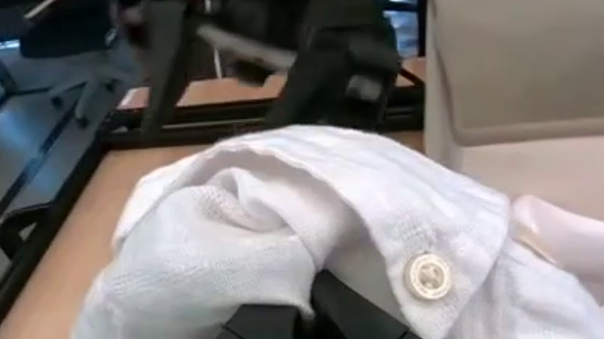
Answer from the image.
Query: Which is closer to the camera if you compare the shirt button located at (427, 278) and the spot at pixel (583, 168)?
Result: the shirt button located at (427, 278)
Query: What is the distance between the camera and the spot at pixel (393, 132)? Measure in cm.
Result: 65.8 centimeters
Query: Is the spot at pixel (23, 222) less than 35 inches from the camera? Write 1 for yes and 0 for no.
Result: 1
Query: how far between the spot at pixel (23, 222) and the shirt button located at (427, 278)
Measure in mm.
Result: 600 millimeters
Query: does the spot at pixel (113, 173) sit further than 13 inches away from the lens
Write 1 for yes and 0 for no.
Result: 1
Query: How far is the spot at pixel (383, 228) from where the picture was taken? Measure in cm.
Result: 10.5 centimeters
